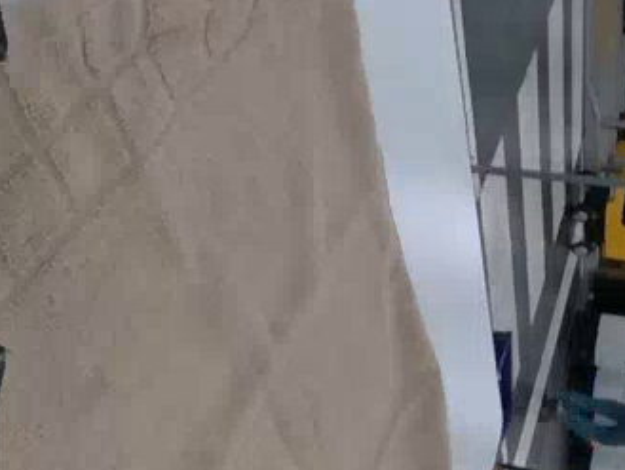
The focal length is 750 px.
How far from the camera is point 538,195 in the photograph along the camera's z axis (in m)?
5.774

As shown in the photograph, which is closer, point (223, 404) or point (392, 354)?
point (223, 404)

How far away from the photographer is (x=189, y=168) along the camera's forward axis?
0.978 ft

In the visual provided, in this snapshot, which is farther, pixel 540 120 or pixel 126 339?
pixel 540 120

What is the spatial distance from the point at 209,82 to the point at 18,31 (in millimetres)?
99

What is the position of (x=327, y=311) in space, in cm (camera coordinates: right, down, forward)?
(0.8, 4.3, 43.0)

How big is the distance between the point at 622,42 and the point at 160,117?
9.535 m

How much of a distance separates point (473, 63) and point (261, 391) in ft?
11.684

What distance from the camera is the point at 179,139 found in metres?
0.291

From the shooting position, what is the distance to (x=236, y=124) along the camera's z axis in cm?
32.3

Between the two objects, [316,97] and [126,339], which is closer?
[126,339]

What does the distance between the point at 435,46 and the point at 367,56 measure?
4.76 inches

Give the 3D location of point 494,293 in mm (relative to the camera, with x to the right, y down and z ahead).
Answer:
(1153, 370, 4818)

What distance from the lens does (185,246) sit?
304mm

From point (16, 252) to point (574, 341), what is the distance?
9.037 m

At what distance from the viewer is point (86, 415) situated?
0.866 feet

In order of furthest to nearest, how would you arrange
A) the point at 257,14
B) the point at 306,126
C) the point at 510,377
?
1. the point at 510,377
2. the point at 306,126
3. the point at 257,14

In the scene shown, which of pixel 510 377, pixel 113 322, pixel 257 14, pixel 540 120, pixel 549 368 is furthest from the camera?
pixel 549 368

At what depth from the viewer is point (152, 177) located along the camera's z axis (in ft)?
0.918

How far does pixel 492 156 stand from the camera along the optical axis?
14.165ft

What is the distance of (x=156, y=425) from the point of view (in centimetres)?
30.1

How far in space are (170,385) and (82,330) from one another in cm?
6.1

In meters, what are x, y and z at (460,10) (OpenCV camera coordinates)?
(0.674, -1.027, 3.395)
